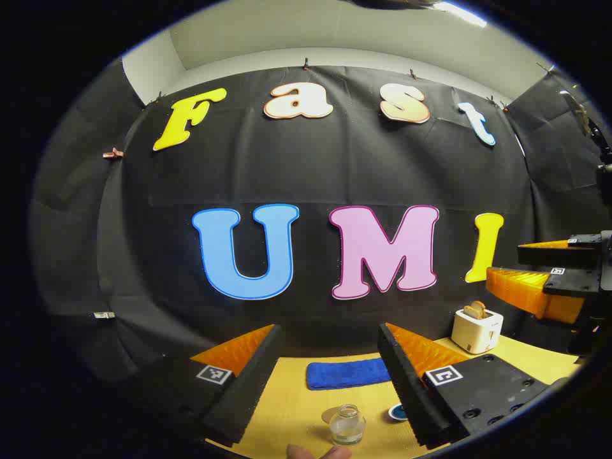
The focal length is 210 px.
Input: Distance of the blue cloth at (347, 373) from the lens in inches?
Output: 20.3 inches
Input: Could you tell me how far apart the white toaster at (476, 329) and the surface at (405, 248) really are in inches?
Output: 18.0 inches
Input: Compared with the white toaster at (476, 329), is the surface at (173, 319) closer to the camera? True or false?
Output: false
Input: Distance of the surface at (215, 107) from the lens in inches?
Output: 23.8 inches
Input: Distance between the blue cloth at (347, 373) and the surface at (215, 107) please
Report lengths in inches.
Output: 46.5 inches
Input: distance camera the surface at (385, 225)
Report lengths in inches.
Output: 23.0 inches
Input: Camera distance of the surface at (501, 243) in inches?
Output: 22.0 inches
